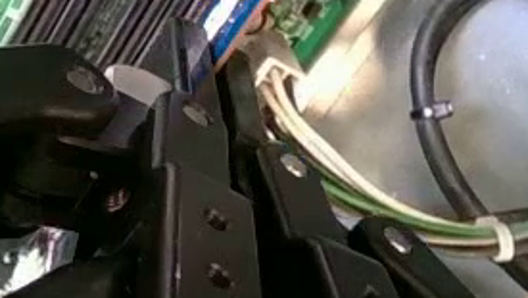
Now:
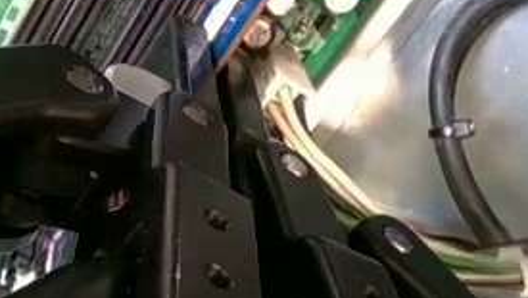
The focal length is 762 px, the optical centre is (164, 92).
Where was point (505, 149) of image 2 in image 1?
[483, 132]
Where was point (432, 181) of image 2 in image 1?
[414, 160]
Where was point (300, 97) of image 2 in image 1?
[290, 78]
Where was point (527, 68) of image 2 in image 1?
[501, 54]
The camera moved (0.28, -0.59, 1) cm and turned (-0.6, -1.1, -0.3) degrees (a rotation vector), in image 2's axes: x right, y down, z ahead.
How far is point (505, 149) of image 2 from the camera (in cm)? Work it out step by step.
Match in image 1: (483, 132)
Lens distortion: small
Without the rotation = (483, 132) rotated by (0.6, 1.1, 0.3) degrees = (500, 126)
Disparity in y = 126 − 149 = -23 px
Pixels from centre = 126 − 92 = 34 px
Depth = (focal length × move down − pixels from centre × move ahead) ÷ disparity = (762 × (-0.59) − 34 × 1) ÷ (-23) = (-449.58 − 34) ÷ (-23) = -483.58 ÷ (-23) = 21.0 cm
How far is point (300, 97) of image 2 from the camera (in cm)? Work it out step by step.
Match in image 1: (290, 78)
Lens distortion: small
Without the rotation = (290, 78) rotated by (0.6, 1.1, 0.3) degrees = (305, 71)
Disparity in y = 71 − 97 = -26 px
Pixels from centre = 71 − 92 = -21 px
Depth = (focal length × move down − pixels from centre × move ahead) ÷ disparity = (762 × (-0.59) − (-21) × 1) ÷ (-26) = (-449.58 − (-21)) ÷ (-26) = -428.58 ÷ (-26) = 16.5 cm
